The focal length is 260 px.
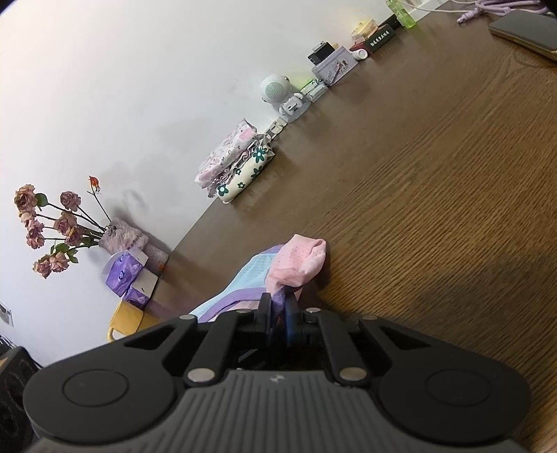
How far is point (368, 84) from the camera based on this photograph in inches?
15.00

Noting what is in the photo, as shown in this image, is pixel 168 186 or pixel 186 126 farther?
pixel 168 186

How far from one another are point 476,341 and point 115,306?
1371 mm

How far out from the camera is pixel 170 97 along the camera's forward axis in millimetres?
637

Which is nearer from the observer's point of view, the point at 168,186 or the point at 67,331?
the point at 168,186

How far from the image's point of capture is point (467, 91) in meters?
0.17

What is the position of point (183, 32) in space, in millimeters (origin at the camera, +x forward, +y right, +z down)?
(532, -267, -568)

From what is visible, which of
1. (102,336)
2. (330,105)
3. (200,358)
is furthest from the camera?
(102,336)

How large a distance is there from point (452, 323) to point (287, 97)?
655 mm

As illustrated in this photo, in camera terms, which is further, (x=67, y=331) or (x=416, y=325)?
(x=67, y=331)

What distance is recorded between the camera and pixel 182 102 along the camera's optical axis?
0.65 meters

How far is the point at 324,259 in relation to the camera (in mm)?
187

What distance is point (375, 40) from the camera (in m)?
0.48

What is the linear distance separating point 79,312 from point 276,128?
1.42 metres

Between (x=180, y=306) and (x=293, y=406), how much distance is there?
433mm

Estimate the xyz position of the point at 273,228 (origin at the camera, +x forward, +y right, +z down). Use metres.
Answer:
(0.317, -0.004, -0.006)

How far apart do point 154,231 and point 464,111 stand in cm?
93.6

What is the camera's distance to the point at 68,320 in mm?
1154

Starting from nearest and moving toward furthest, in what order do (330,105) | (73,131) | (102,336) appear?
1. (330,105)
2. (73,131)
3. (102,336)

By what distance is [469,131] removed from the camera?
147mm

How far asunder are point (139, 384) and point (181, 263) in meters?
0.61

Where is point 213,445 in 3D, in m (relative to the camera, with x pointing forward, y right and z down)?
(0.033, -0.011, 0.037)

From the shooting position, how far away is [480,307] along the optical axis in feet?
0.29
